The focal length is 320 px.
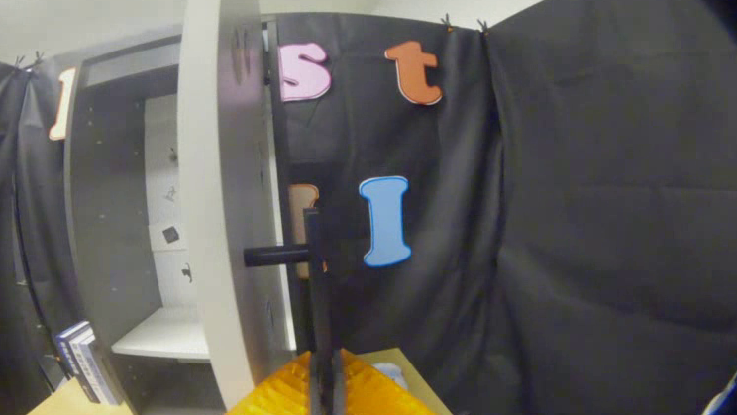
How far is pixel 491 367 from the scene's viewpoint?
1.136 metres

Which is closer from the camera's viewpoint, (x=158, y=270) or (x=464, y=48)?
(x=158, y=270)

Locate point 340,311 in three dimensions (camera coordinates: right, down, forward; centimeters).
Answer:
(-8.9, 40.3, 104.5)

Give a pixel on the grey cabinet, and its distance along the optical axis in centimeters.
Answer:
(107, 205), 49.0 centimeters

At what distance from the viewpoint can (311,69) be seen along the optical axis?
950 millimetres

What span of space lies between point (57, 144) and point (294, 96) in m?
0.842

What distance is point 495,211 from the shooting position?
1156 mm

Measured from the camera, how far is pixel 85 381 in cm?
48.6

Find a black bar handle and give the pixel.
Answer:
(317, 304)

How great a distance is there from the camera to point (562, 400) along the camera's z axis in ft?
2.470

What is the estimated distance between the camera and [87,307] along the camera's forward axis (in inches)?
14.59

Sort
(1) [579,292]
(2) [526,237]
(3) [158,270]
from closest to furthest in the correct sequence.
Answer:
(3) [158,270] < (1) [579,292] < (2) [526,237]

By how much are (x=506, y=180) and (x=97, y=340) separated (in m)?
1.314

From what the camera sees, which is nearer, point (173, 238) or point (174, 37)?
point (174, 37)

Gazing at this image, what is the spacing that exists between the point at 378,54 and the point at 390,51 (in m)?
0.051

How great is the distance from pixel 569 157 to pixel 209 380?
3.995 feet

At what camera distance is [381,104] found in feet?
3.370

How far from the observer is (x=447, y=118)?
1.099 metres

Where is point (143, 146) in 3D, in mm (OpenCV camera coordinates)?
(-558, -191, 663)
